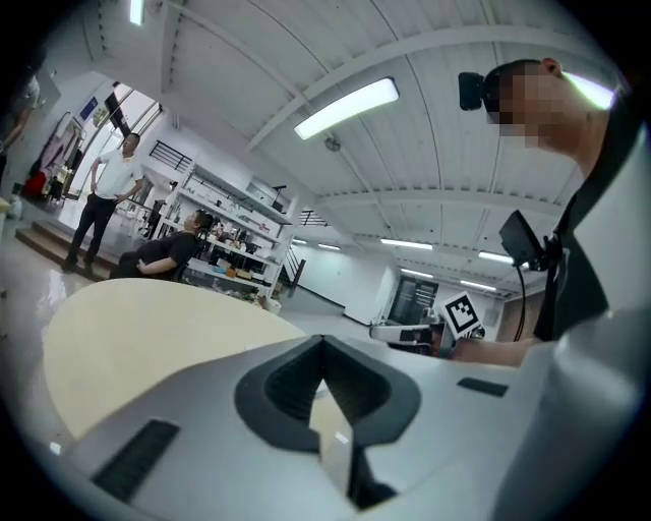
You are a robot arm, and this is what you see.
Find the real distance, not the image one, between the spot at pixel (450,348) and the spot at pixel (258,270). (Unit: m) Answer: 2.637
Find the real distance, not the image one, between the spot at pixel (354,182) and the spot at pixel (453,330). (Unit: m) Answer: 2.838
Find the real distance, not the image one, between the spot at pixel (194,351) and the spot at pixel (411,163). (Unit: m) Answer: 2.573
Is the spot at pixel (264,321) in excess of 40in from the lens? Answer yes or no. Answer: no
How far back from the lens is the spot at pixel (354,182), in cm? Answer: 256.2
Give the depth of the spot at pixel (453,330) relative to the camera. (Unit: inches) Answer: 7.5
